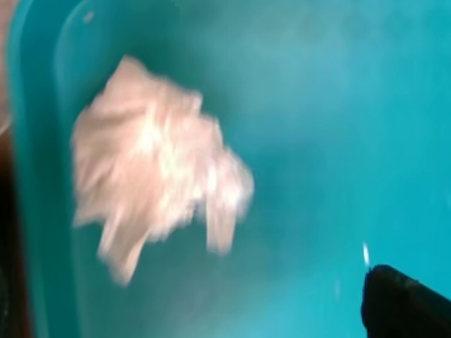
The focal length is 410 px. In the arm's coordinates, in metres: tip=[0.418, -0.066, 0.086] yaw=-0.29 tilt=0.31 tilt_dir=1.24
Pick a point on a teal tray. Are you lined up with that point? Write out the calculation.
Teal tray: pixel (378, 43)
Spot straight below the gripper: (181, 202)
Gap right in the image ≈ 0.084 m
Gap up in the image ≈ 0.062 m
Image right, in the arm's axes = (cos(yaw), sin(yaw)) = (cos(-0.29), sin(-0.29)) = (0.958, -0.286)
Image up, in the arm's axes = (-sin(yaw), cos(yaw)) = (0.286, 0.958)
Move = gap right × image right + gap up × image up = 0.084 × (0.958, -0.286) + 0.062 × (0.286, 0.958) = (0.098, 0.035) m
Goal = tip + move = (0.418, -0.066) + (0.098, 0.035) = (0.516, -0.031) m
Length of the move = √(0.098² + 0.035²) = 0.104 m
Lined up (within 0.02 m)? 0.104 ≥ 0.02, so no
